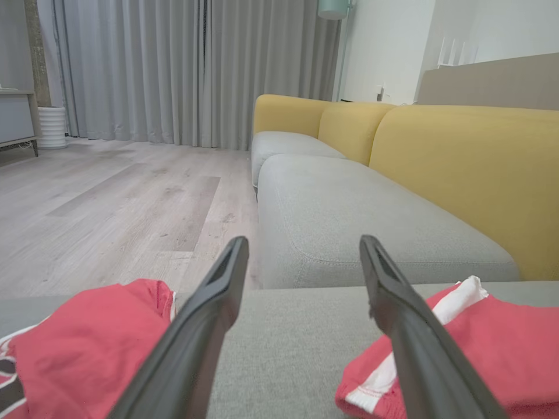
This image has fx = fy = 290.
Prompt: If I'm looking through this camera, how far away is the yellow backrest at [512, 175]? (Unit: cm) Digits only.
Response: 68.9

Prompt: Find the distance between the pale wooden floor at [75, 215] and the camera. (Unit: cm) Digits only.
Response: 139.5

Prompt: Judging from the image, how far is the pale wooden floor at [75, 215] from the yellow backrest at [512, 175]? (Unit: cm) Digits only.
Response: 171.8

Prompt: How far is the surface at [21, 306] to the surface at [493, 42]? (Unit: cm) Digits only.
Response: 205.9

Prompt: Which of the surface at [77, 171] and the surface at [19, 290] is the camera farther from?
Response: surface at [77, 171]

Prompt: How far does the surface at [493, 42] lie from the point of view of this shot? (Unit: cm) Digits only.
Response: 142.5

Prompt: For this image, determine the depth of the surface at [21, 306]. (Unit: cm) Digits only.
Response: 32.8

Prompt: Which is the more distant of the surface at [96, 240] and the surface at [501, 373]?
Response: surface at [96, 240]

